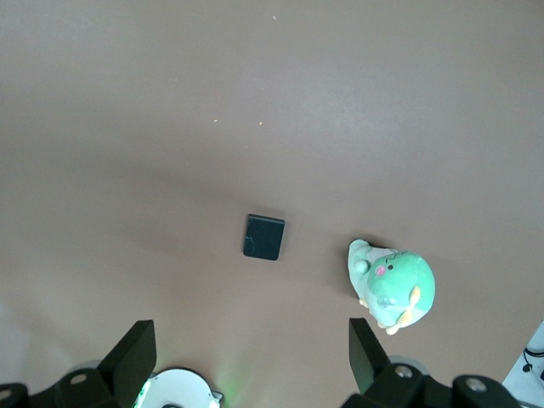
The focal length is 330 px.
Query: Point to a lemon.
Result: This photo doesn't show any lemon.
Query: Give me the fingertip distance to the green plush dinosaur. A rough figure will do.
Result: 38 centimetres
